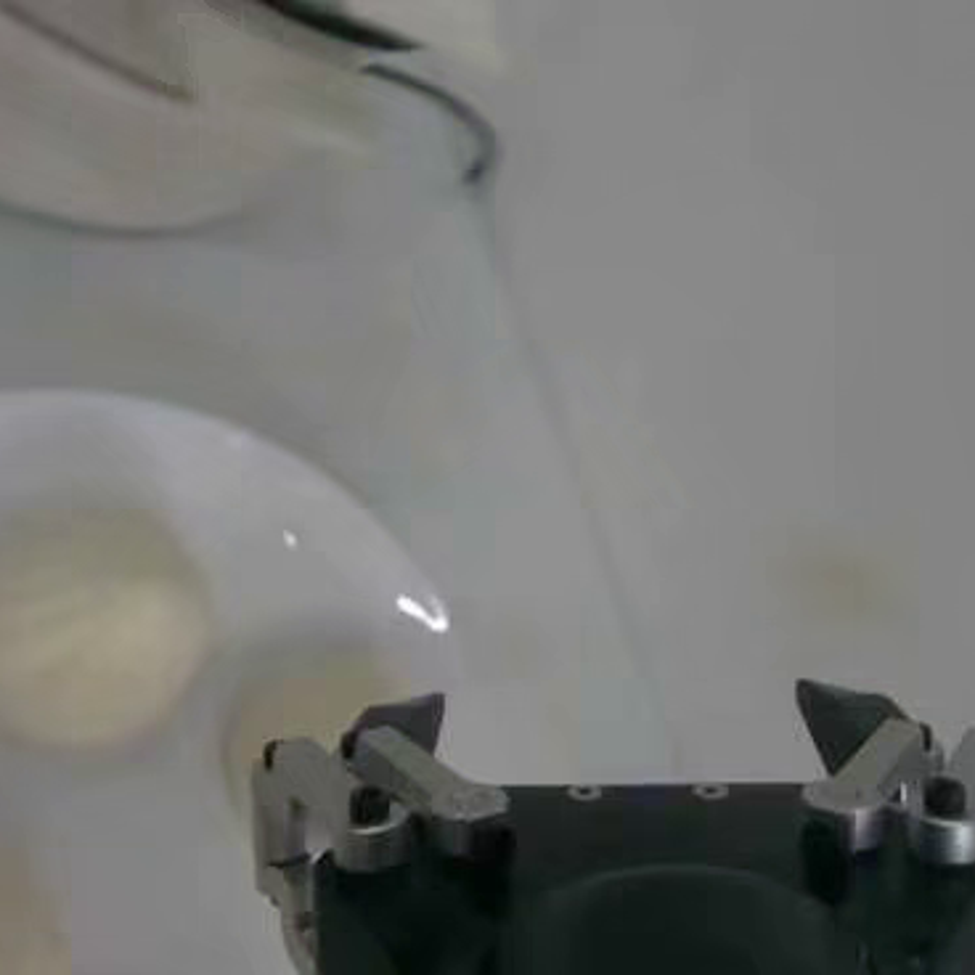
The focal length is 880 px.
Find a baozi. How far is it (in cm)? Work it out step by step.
Pixel: (80, 621)
Edge pixels: (80, 510), (80, 748)
Span in pixels = 748 - 510 = 238 px
Actual span ≈ 8.3 cm
Distance = focal length × actual span / span in pixels = 880 × 8.3 / 238 = 30.7 cm
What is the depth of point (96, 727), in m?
0.29
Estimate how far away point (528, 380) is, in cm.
60.2
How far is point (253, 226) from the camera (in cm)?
44.9
